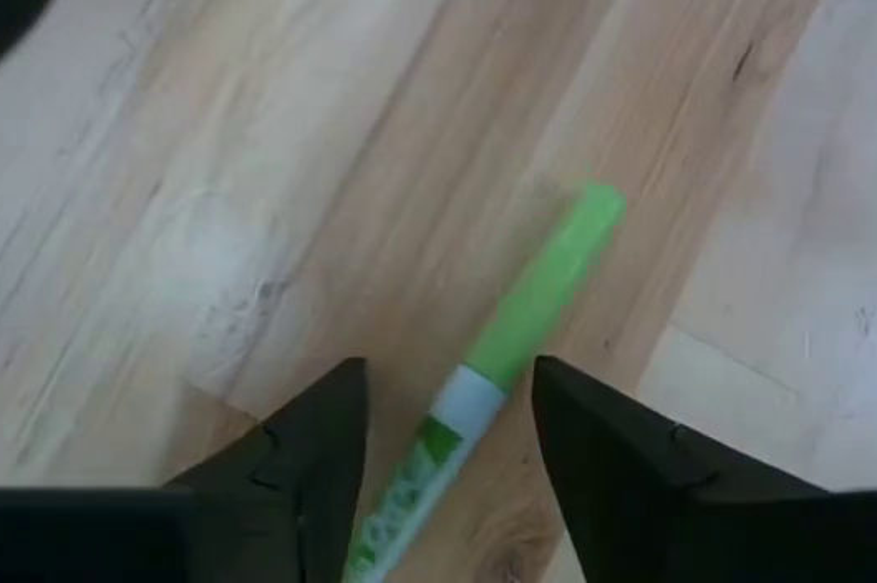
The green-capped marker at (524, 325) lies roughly 1.8 centimetres from the fingertips.
